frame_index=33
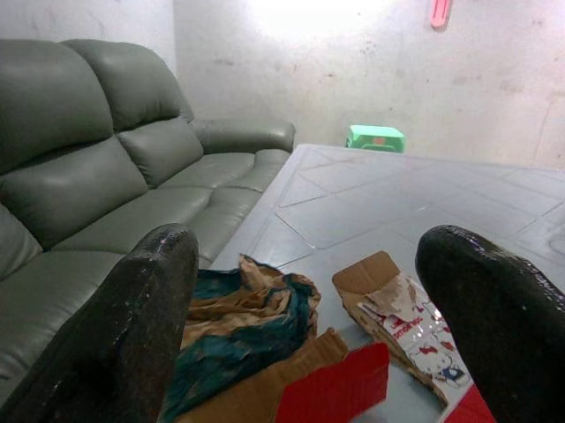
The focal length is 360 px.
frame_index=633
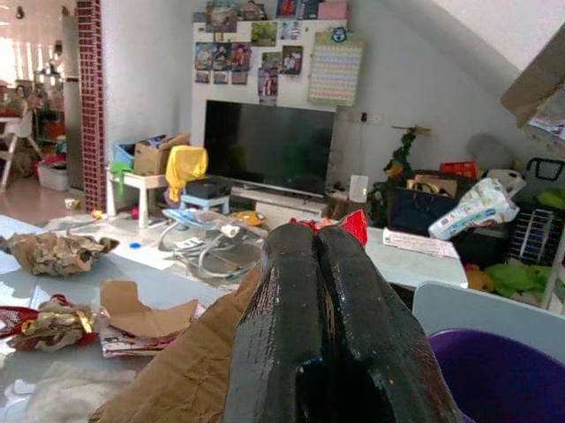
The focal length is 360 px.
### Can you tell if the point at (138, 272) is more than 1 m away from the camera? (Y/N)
N

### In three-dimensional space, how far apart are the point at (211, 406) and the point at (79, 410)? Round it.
Roughly 0.23 m in a straight line.

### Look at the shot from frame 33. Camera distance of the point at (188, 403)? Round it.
The depth is 0.19 m.

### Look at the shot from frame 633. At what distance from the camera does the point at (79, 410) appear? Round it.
Depth: 0.26 m.

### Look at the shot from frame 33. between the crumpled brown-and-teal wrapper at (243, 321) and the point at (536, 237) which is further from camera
My answer is the point at (536, 237).

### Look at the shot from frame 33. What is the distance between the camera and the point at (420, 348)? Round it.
The camera is 0.24 m from the point at (420, 348).

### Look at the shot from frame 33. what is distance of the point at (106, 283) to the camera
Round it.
Somewhere near 0.07 m.

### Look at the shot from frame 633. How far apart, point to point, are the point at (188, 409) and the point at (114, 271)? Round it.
Around 0.45 m.

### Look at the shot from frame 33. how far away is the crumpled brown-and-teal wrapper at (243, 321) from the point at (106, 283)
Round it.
It comes to 0.16 m.

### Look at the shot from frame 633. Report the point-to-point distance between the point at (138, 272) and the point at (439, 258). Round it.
I get 1.18 m.

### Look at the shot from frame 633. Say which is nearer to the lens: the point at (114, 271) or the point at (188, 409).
The point at (188, 409), by the look of it.

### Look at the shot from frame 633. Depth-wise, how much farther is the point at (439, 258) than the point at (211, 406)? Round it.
by 1.27 m

